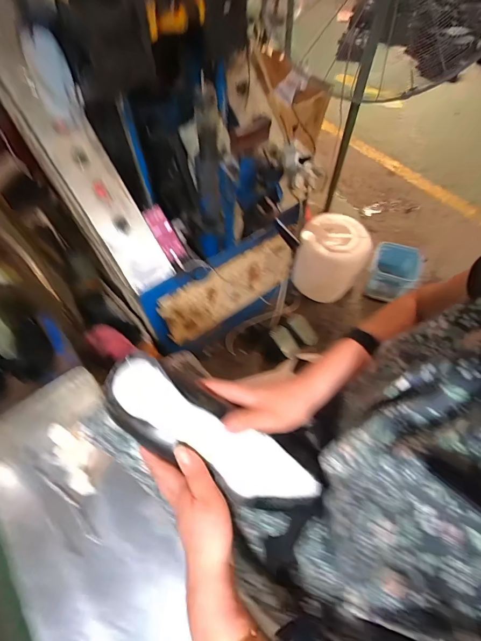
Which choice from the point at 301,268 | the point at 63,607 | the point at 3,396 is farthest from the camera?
the point at 301,268

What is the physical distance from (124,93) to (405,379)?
0.831 m

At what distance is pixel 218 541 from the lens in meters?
0.300

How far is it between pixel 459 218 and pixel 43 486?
2366mm

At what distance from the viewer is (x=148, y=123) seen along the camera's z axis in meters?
1.000

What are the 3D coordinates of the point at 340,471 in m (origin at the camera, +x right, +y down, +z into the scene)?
(0.094, 0.143, 0.303)

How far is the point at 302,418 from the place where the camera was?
0.375m

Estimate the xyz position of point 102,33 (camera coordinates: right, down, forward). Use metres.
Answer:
(-0.248, -0.517, 0.577)

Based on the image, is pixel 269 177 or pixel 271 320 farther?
pixel 271 320

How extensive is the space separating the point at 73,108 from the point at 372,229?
5.372 ft

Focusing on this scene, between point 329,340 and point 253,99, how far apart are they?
979 mm

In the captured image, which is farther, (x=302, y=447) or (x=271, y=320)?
(x=271, y=320)

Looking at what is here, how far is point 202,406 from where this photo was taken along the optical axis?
36.8 centimetres

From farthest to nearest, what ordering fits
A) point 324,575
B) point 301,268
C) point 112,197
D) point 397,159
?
point 397,159
point 301,268
point 112,197
point 324,575

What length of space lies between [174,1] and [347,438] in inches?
32.85

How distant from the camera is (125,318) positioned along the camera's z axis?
1173 millimetres

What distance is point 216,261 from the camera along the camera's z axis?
1.092m

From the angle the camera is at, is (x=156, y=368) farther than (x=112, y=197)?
No

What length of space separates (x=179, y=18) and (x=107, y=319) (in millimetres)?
863

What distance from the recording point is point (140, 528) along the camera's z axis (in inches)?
20.02

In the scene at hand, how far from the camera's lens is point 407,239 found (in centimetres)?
184.6

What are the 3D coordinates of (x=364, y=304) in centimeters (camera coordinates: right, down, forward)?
(63.0, -8.1, 163.0)

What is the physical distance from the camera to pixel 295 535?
1.279ft
